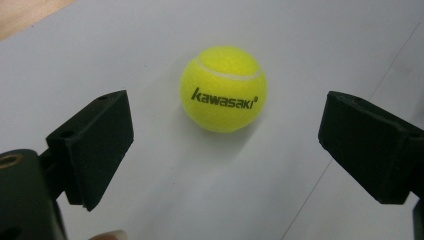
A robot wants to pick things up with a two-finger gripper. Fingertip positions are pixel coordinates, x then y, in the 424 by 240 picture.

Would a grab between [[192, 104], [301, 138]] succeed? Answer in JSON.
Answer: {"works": false, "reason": "finger_hits_object"}

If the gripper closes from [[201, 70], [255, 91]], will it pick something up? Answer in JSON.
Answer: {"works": false, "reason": "too_narrow"}

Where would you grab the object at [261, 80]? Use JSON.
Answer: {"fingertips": [[167, 78], [273, 113]]}

